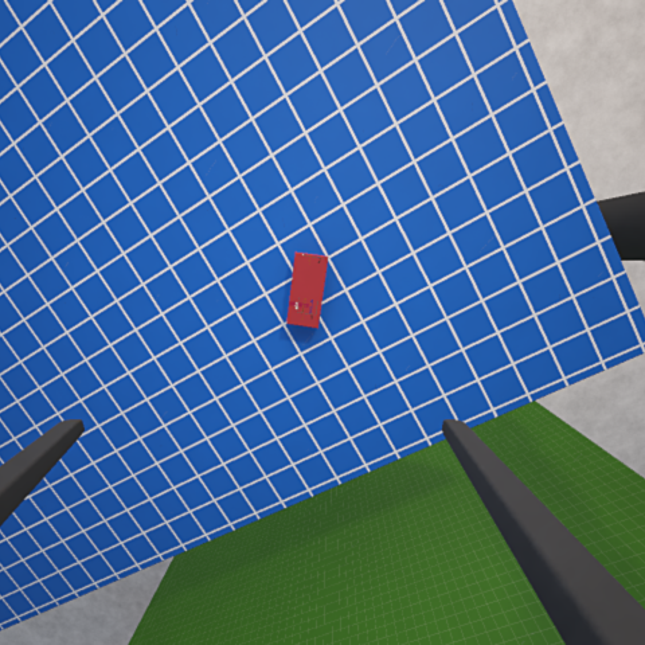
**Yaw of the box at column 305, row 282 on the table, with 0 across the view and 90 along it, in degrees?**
82 degrees

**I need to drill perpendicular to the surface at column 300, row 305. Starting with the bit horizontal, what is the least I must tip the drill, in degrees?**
90 degrees

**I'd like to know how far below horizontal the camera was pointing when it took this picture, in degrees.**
78 degrees

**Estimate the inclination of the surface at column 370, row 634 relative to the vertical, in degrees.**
0 degrees

